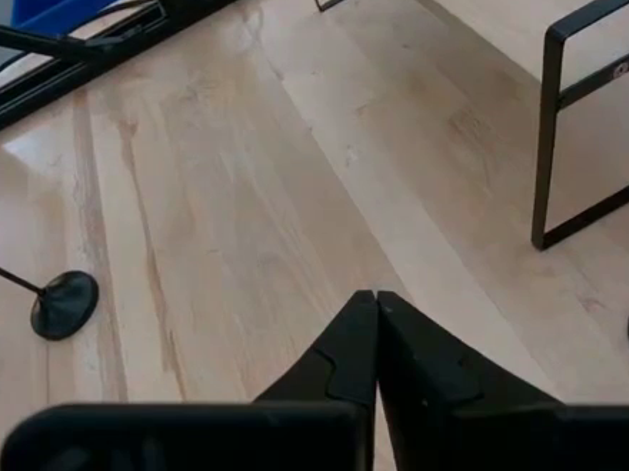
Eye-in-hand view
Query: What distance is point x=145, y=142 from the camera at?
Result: 54.7 centimetres
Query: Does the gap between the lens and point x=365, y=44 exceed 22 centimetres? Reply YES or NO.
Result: YES
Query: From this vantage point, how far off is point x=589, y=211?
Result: 33.3 centimetres
